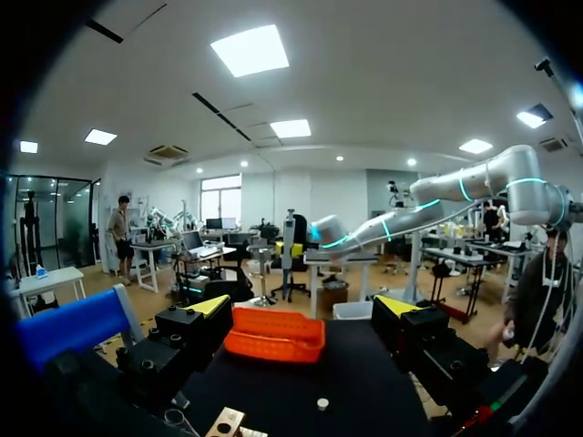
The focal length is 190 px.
Q: Please determine how far apart the point at (417, 145) and the point at (461, 289) are. (in feet) Answer in a sentence.
A: The distance is about 9.4 ft.
Q: Find the real distance, not the image one, between the point at (251, 187) and the point at (220, 286). (in feet) Tell me briefly.
A: Around 14.2 ft, point to point.
Q: Farther one, the point at (267, 299) or the point at (251, 187)? Answer in a sentence.
A: The point at (251, 187) sits farther back.
